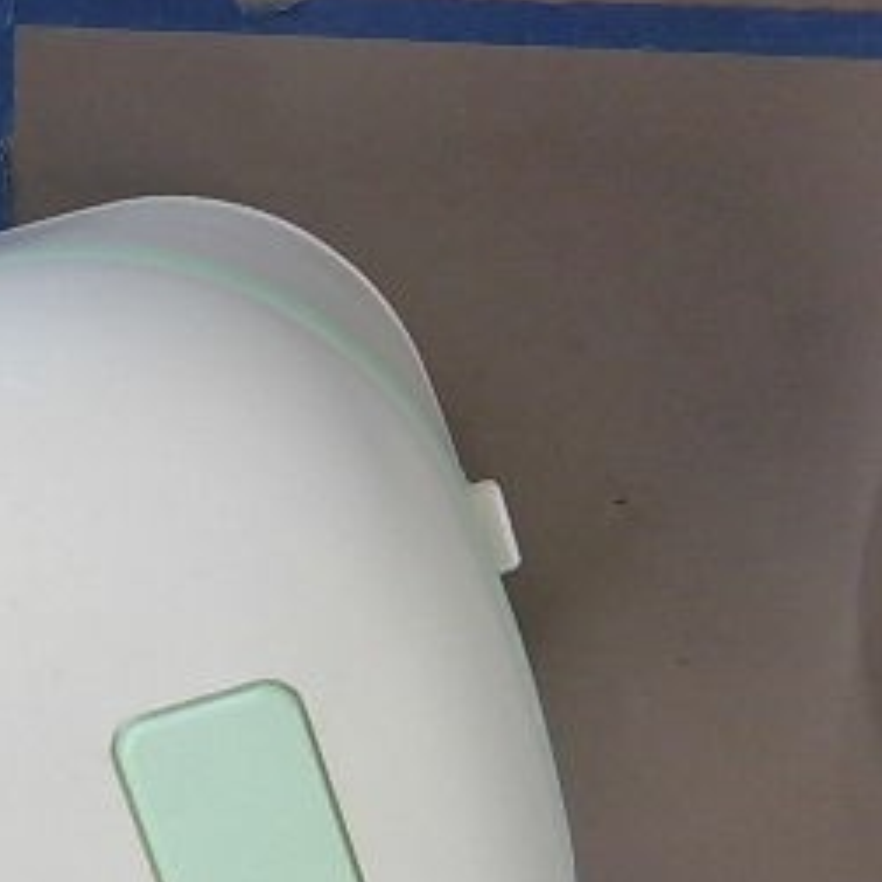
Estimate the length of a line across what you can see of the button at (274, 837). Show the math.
Real span ~ 2.6 cm
Endpoints: (156, 879), (341, 815)
Apparent span = sqrt((341 - 156)**2 + (879 - 815)**2) = 196 px
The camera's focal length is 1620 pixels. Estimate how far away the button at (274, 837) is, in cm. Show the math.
Distance from the camera = focal length * real span / apparent span = 1620 * 2.6 / 196 = 21.5 cm
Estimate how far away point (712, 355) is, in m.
0.375
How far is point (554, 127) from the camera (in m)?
0.365
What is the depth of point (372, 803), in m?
0.213
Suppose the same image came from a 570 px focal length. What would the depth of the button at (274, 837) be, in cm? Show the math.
Distance from the camera = focal length * real span / apparent span = 570 * 2.6 / 196 = 7.6 cm
